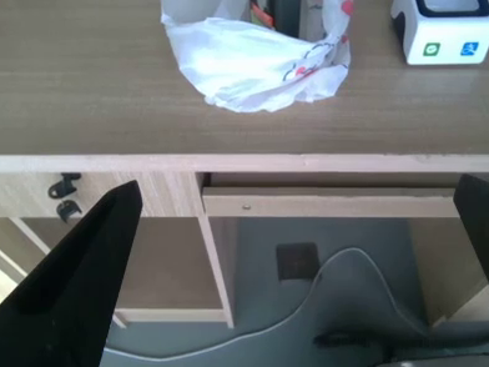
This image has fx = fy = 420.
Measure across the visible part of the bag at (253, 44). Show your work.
Real size ≈ 20.1 cm
Endpoints: (171, 44), (348, 44)
Size in the image = 348 − 171 = 177 px
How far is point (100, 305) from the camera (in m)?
0.103
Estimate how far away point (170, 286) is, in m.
0.976
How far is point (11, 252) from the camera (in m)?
0.640
